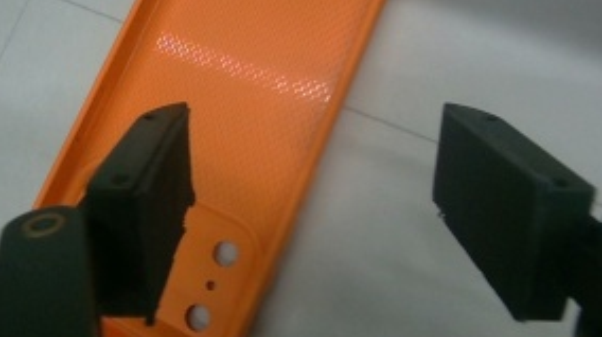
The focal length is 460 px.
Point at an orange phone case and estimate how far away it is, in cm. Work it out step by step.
Position in the image: (244, 37)
Endpoints: (104, 64), (317, 158)
Apparent span = √((317 − 104)² + (158 − 64)²) = 233 px
True span ≈ 7.6 cm
Depth = focal length × true span / apparent span = 460 × 7.6 / 233 = 15.0 cm
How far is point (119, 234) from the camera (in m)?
0.068
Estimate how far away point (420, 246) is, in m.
0.129
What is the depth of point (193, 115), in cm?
14.8
